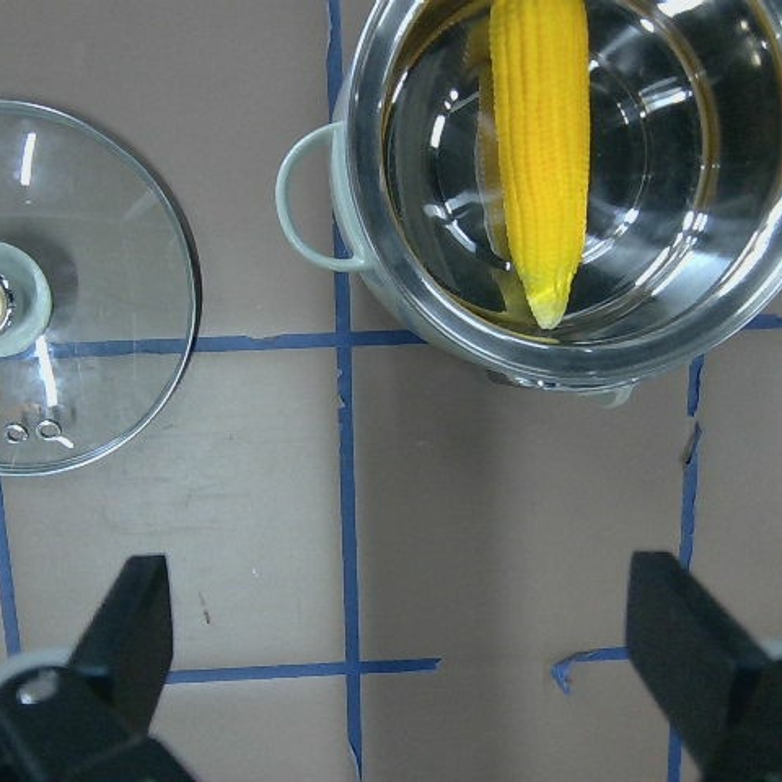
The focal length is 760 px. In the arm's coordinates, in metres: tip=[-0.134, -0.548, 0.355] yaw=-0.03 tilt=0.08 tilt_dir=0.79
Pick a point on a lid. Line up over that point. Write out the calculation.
Lid: at (8, 269)
Spot straight below the gripper: (343, 367)
Error right in the image ≈ -0.197 m
Error up in the image ≈ 0.067 m
Image right, in the arm's axes = (cos(yaw), sin(yaw)) = (cos(-0.03), sin(-0.03)) = (1.000, -0.030)
Image up, in the arm's axes = (-sin(yaw), cos(yaw)) = (0.030, 1.000)
Move = error right · image right + error up · image up = -0.197 · (1.000, -0.030) + 0.067 · (0.030, 1.000) = (-0.195, 0.073) m
Target = tip + move = (-0.134, -0.548) + (-0.195, 0.073) = (-0.329, -0.475) m
Length of the move = √((-0.195)² + 0.073²) = 0.208 m
Already lined up (within 0.02 m)? 0.208 ≥ 0.02, so no
